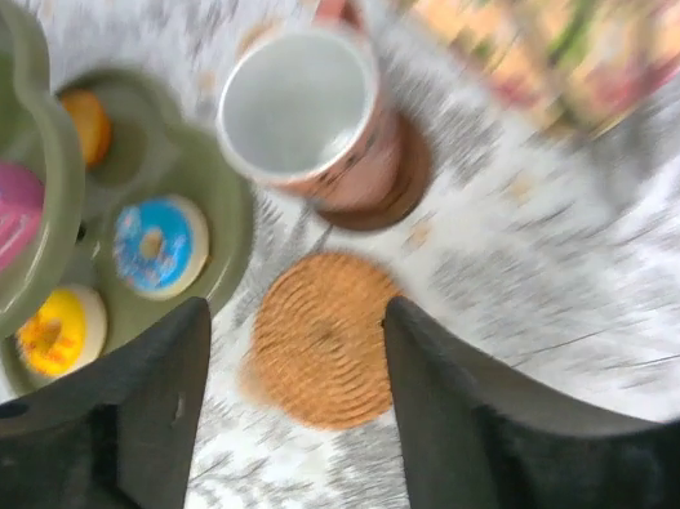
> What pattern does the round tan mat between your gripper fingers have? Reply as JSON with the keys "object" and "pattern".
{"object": "round tan mat", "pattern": "concentric woven rings"}
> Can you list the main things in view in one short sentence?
I see a pinkish mug on a brown coaster, a round woven coaster, a green tiered tray holding small donut-like items, and a blurry floral-patterned item on a marbled surface.
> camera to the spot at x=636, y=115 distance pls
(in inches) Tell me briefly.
The spot at x=636, y=115 sits about 12.2 in away.
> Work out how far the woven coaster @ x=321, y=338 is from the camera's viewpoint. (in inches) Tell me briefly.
Looks like 13.6 in.
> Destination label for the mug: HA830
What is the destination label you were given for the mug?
HA830
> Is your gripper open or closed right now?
It's open.
